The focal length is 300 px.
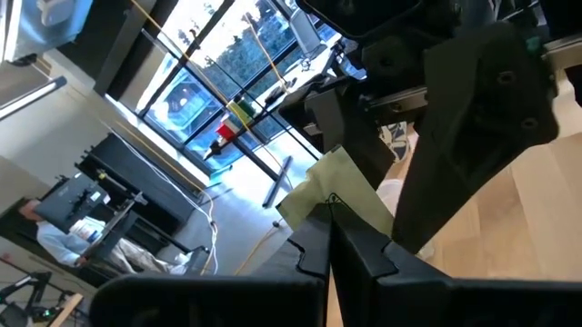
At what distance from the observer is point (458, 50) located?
0.110m

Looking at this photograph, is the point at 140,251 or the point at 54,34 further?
the point at 54,34

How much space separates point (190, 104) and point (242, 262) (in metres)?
2.634

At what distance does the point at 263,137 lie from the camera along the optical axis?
3.809m

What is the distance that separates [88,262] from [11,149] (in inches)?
91.66

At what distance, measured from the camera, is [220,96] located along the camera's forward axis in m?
3.956

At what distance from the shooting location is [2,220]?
325.6 centimetres

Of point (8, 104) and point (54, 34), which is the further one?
point (54, 34)

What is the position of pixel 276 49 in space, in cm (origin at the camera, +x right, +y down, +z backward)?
(-19.0, -135.9, -340.2)

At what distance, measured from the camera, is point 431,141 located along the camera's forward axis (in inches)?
4.39

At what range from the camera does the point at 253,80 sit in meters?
3.710

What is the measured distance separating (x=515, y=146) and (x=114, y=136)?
16.025 feet

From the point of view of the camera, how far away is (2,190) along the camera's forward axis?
351.1cm

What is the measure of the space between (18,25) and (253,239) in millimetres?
3084

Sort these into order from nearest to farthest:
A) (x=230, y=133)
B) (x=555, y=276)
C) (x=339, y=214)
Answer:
1. (x=339, y=214)
2. (x=555, y=276)
3. (x=230, y=133)

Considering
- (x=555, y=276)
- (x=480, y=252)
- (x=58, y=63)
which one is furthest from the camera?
(x=58, y=63)

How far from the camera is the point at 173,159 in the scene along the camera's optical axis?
4.720 metres

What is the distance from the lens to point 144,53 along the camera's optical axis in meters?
3.903

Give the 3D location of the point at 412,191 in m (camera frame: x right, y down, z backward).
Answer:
(0.045, 0.009, -0.110)

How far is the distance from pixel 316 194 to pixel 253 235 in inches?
112.21

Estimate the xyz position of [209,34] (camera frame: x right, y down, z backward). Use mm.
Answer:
(-988, -1566, -3452)

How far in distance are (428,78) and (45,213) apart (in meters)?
3.144

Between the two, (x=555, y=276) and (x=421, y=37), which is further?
(x=555, y=276)
